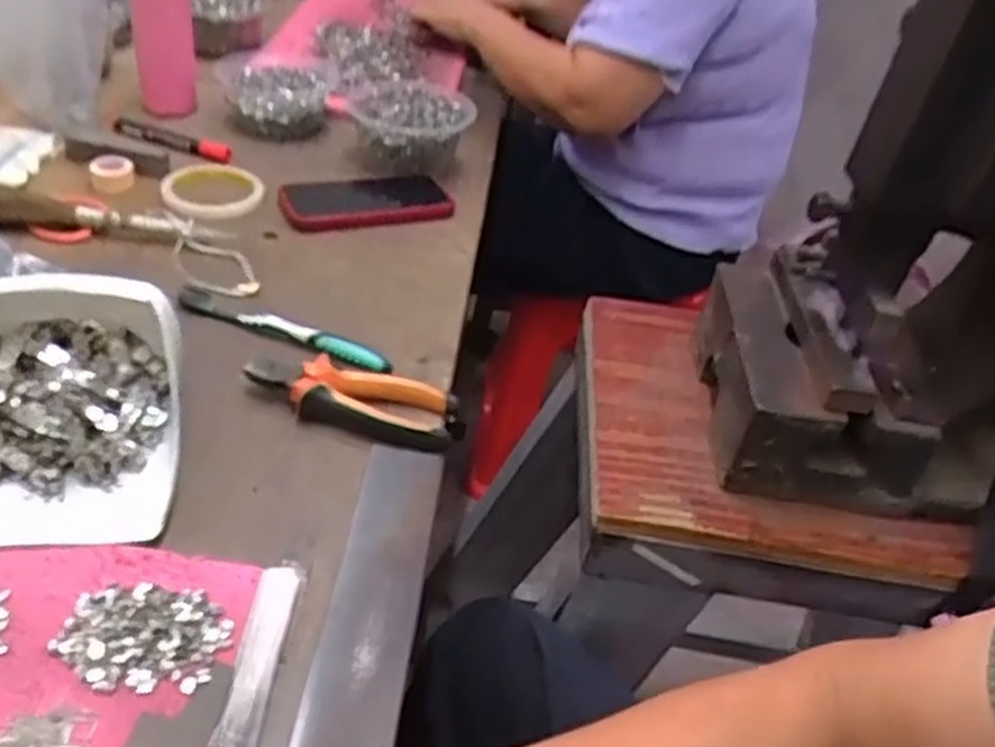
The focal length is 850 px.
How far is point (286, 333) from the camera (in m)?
0.655
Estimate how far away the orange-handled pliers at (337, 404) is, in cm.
60.4
